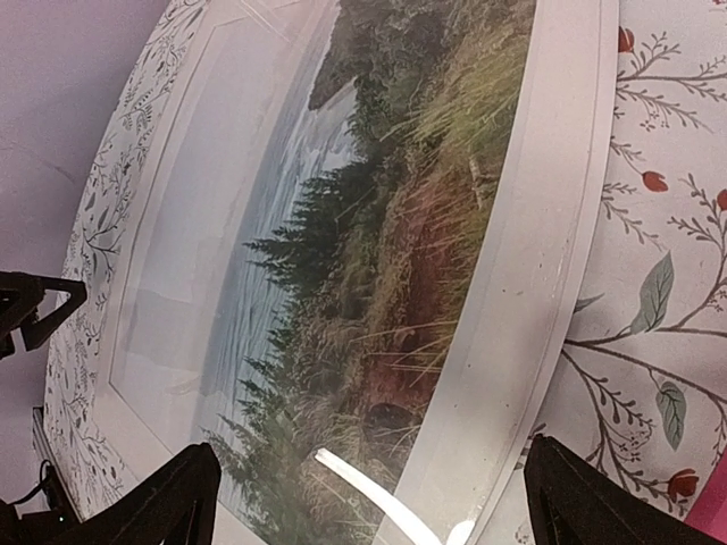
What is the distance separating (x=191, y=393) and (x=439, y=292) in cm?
15.8

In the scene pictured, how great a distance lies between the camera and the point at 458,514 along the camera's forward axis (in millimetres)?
120

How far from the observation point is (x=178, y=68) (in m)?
0.294

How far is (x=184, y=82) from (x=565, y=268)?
0.317 m

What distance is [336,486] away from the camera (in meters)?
0.146

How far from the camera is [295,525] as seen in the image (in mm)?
153

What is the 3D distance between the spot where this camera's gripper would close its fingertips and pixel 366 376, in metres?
0.055

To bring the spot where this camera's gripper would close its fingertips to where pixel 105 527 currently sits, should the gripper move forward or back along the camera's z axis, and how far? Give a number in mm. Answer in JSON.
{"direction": "back", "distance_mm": 43}

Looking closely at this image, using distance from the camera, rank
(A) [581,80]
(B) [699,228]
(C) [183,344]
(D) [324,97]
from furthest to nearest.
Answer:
(C) [183,344], (D) [324,97], (A) [581,80], (B) [699,228]

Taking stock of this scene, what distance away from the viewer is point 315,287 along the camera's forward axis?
16.7cm

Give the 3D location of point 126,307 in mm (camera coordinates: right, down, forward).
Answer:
(-188, 29, 264)

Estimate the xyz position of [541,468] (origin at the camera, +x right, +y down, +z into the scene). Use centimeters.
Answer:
(4.5, 5.1, 8.4)

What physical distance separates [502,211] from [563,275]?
0.103 ft

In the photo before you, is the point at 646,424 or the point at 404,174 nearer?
the point at 646,424

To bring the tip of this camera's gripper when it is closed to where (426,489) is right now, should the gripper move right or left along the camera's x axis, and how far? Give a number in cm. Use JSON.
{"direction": "right", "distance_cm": 2.1}

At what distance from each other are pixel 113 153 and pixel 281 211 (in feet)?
0.973

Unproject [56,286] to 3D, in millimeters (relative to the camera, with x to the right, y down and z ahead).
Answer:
(-248, 13, 242)

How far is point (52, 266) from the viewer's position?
0.420 meters

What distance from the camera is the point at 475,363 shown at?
0.415 ft

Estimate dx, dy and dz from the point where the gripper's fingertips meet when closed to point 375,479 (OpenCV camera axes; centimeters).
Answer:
(0.3, 3.0, 4.4)

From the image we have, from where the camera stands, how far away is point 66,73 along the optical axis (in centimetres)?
35.1

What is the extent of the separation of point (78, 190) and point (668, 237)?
59.7 centimetres

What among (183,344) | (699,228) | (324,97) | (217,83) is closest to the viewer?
(699,228)

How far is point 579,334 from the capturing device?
0.114 meters

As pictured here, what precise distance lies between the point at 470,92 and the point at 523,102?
23mm

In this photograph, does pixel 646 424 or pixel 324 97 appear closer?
pixel 646 424

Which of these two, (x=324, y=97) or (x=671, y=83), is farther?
(x=324, y=97)
